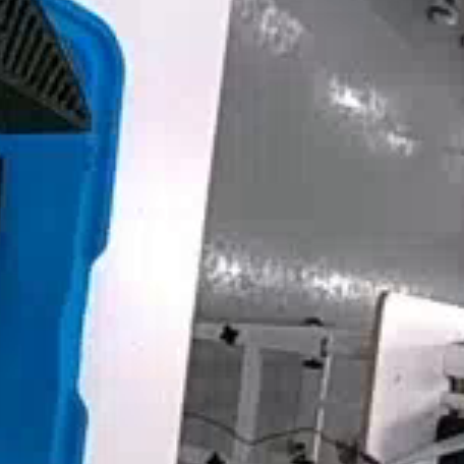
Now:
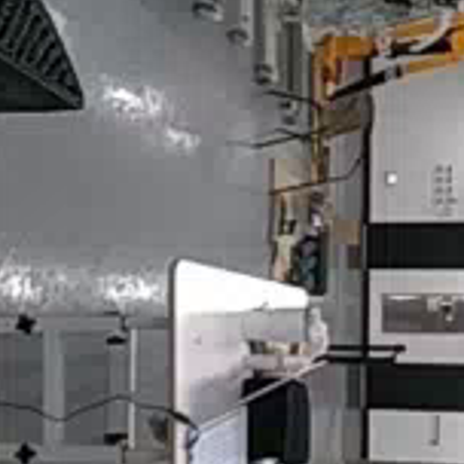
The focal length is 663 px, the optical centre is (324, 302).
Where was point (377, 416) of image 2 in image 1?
out of view
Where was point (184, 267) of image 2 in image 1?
[393, 302]
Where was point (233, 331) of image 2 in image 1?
[434, 366]
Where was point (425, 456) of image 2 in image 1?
out of view
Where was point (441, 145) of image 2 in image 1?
out of view
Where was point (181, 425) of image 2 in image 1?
out of view
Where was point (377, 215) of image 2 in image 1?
out of view
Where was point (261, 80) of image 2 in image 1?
out of view
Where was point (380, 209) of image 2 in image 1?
out of view
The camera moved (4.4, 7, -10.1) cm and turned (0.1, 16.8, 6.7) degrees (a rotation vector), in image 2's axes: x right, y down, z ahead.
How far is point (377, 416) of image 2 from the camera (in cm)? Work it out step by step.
Same point in image 1: out of view, so can't triangulate
Depth by eye ≈ 958.8 cm
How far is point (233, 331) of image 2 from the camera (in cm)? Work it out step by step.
Same point in image 1: (434, 366)
Lens distortion: small
Corrected for the turn = (434, 366) rotated by (-0.1, -16.8, -6.7) degrees = (245, 365)
Shift in y = 365 − 331 = 34 px
Pixels from centre = 365 − 302 = 63 px
Depth = (focal length × move down − pixels from centre × move ahead) ÷ shift = (663 × 7 − 63 × (-10.1)) ÷ 34 = (4641 − (-636.3)) ÷ 34 = 5277.3 ÷ 34 = 155.2 cm
